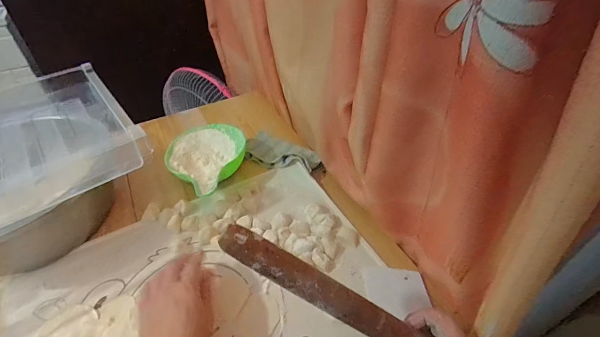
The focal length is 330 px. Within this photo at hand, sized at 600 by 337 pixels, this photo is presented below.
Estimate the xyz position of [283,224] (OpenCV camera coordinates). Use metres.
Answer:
(-0.027, 0.089, 0.523)

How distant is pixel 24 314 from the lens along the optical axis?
44.0 cm

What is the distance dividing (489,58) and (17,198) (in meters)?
0.557

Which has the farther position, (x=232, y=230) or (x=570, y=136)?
(x=232, y=230)

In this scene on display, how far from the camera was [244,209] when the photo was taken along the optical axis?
54.8 cm

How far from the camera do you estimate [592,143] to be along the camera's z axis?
0.182 meters

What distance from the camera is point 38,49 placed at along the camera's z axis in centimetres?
90.7

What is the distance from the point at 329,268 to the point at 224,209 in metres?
0.203

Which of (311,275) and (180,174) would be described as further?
(180,174)

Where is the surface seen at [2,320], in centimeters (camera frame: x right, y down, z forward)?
(-40.0, 20.4, 43.8)

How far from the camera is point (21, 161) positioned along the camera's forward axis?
0.490m

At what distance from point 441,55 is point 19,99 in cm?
190.2

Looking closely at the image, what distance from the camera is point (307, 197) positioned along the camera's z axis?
57.1 centimetres

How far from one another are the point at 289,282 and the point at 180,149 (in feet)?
1.403

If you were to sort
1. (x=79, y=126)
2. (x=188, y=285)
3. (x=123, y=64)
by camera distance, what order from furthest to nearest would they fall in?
(x=123, y=64), (x=79, y=126), (x=188, y=285)

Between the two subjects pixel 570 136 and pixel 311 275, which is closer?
pixel 570 136

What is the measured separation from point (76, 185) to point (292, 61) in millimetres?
367

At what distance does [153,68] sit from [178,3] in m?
0.215

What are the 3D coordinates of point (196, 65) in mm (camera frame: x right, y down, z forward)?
(-337, -337, 1062)

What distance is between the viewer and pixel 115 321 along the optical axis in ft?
1.371

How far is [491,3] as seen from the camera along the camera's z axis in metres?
0.192

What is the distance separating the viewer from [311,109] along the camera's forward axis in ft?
1.842

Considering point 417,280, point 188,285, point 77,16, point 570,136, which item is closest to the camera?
point 570,136
